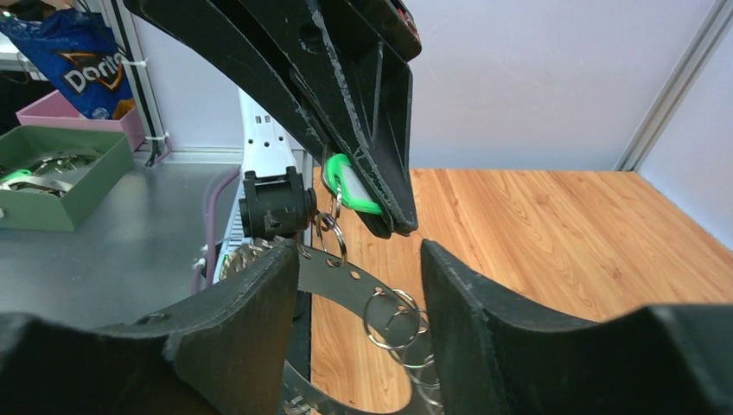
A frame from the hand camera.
How far ahead, along the approach direction, is the green tag near (340,175) from the gripper fingers?
Options: 2.9 centimetres | 5.7 centimetres | 11.4 centimetres | 1.4 centimetres
=> 1.4 centimetres
Check whether the end effector's approach axis comes within 1 centimetre of the green tag near (340,175).
Options: Yes | No
=> No
